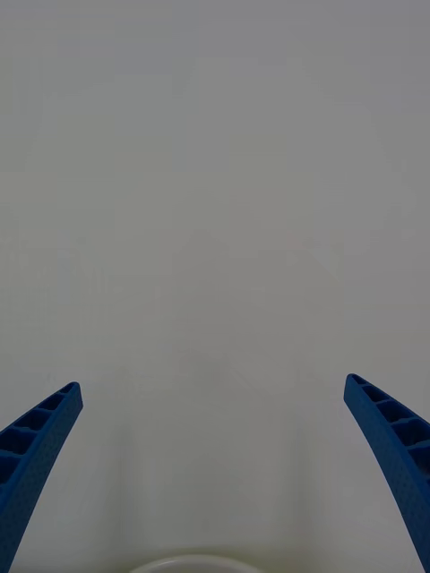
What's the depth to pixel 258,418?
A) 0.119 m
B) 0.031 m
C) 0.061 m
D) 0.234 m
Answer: D
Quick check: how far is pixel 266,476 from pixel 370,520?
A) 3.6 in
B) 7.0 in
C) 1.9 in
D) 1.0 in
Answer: A
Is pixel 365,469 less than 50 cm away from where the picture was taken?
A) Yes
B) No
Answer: A
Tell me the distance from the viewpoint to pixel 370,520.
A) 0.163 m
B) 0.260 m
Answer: B
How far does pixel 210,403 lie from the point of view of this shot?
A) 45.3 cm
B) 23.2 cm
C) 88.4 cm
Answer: B
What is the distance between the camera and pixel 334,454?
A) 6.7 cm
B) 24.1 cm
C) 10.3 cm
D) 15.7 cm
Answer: B
